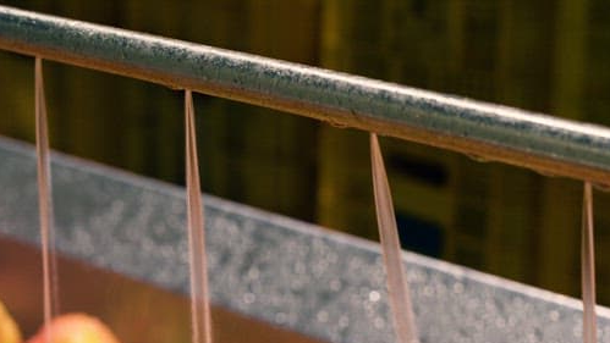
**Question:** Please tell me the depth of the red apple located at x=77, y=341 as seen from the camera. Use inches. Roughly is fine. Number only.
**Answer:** 53

